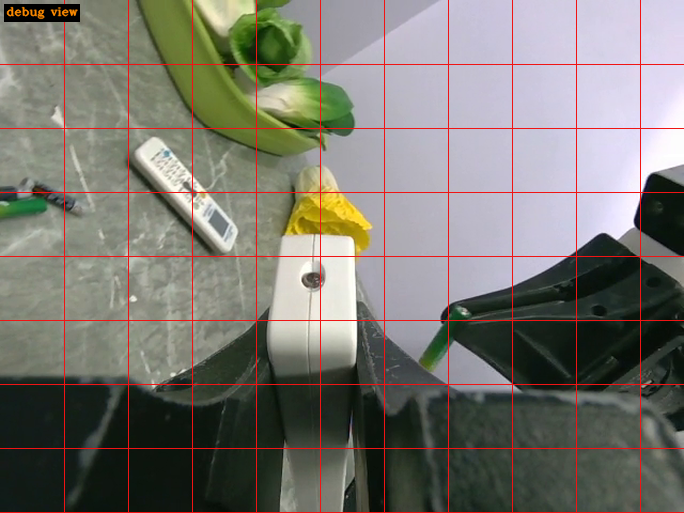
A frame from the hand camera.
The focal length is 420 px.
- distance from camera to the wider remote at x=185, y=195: 41.1 centimeters.
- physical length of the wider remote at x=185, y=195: 13.0 centimeters.
